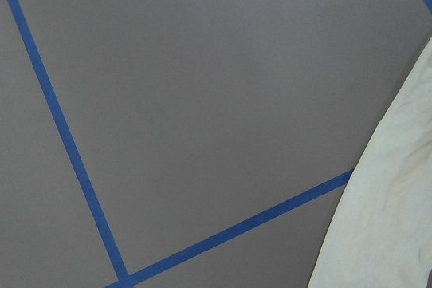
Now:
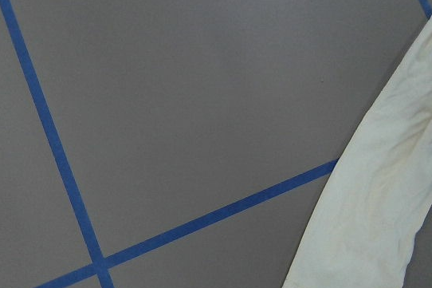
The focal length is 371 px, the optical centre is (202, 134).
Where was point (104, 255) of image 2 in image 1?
[129, 273]
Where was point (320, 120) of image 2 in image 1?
[333, 131]
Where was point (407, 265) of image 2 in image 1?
[429, 273]
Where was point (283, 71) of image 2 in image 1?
[293, 86]
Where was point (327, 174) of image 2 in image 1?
[343, 185]
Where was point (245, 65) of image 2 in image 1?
[256, 83]
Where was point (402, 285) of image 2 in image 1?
out of view
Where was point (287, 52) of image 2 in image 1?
[296, 67]
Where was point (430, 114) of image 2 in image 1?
out of view
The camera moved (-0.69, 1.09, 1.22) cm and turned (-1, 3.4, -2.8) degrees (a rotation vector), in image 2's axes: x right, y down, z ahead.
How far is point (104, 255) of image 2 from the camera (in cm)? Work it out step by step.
Match in image 1: (129, 273)
Lens distortion: small
Corrected for the turn = (129, 273) rotated by (1, -3.4, 2.8) degrees = (100, 263)
Disparity in y = 263 - 255 = 8 px, too small to triangulate
Estimated depth: about 32.0 cm
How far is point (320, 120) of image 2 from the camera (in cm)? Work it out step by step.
Match in image 1: (333, 131)
Lens distortion: small
Corrected for the turn = (333, 131) rotated by (1, -3.4, 2.8) degrees = (309, 130)
Disparity in x = 309 - 320 = -11 px
Pixels from centre = 309 - 202 = 107 px
Depth = (focal length * move right - pixels from centre * move ahead) / disparity = (371 * (-0.69) - 107 * 1.22) / (-11) = (-255.99 - 130.54) / (-11) = -386.53 / (-11) = 35.1 cm
